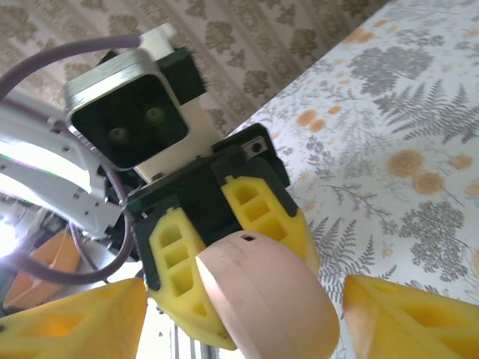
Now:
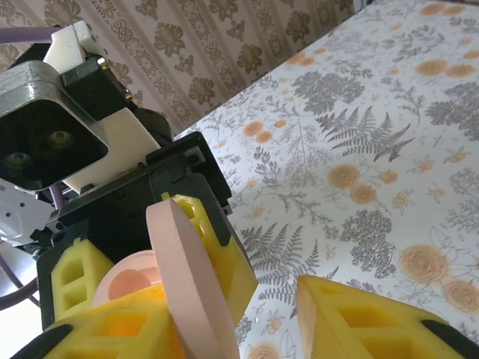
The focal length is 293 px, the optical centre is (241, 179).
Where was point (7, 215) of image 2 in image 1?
[86, 213]
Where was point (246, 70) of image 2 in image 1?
[300, 56]
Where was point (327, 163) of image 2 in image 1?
[386, 149]
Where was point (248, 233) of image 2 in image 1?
hidden
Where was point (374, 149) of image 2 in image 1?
[443, 130]
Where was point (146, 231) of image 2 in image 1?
hidden
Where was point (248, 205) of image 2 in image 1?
[300, 198]
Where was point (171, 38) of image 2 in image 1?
[221, 35]
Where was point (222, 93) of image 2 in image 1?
[277, 83]
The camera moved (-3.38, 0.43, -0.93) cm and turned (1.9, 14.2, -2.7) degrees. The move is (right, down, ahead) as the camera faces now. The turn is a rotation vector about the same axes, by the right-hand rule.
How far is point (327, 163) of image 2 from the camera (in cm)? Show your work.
Same point in image 1: (386, 149)
Lens distortion: small
Corrected for the turn = (386, 149) rotated by (-1.9, -14.2, 2.7) degrees = (305, 166)
Disparity in x = 305 − 327 = -22 px
Pixels from centre = 305 − 241 = 64 px
Depth = (focal length × move right − pixels from centre × move ahead) ÷ disparity = (293 × (-3.38) − 64 × (-0.93)) ÷ (-22) = (-990.34 − (-59.52)) ÷ (-22) = -930.82 ÷ (-22) = 42.3 cm
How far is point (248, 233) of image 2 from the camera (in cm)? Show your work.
Same point in image 1: hidden, so can't triangulate
Depth by eye ≈ 41.3 cm
